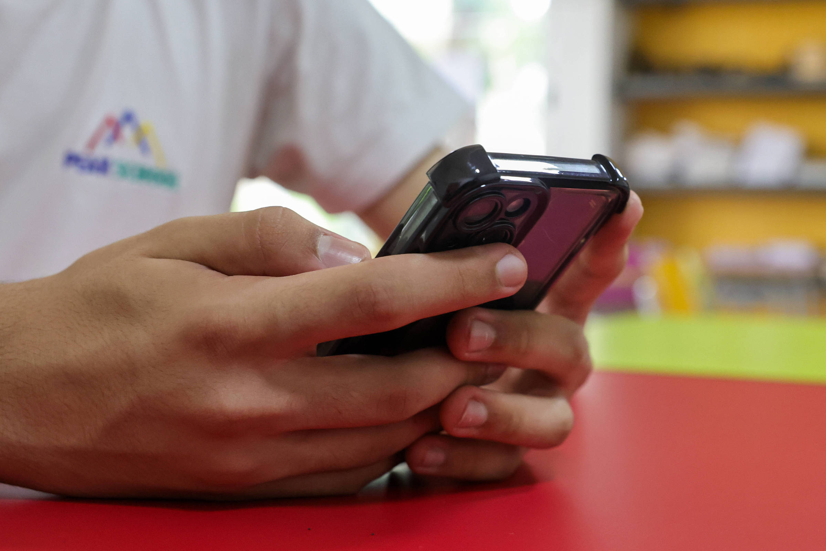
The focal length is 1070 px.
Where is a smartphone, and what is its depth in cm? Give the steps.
Position in the image: (500, 215)
Edge pixels: (316, 351), (611, 160)
Span in the image = sqrt((611 - 316)^2 + (351 - 160)^2) = 351 px
Physical span: about 13.0 cm
Depth = focal length * physical span / span in the image = 1070 * 13.0 / 351 = 39.6 cm
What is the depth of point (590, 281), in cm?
49.0
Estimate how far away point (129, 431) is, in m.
0.398
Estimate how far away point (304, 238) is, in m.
0.388
